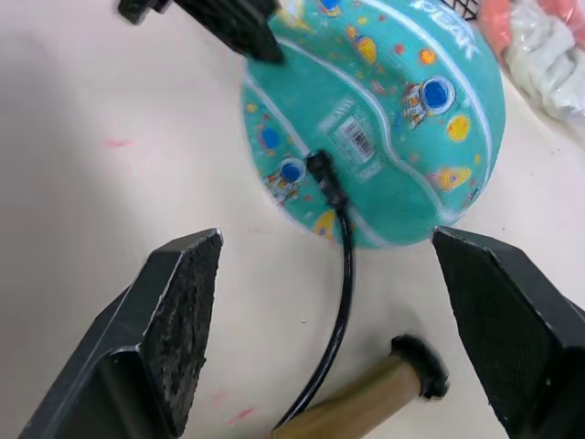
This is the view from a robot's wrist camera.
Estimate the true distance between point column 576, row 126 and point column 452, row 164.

About 0.382 m.

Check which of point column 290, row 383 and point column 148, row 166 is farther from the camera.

That would be point column 148, row 166.

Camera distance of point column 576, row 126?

Its depth is about 0.441 m.

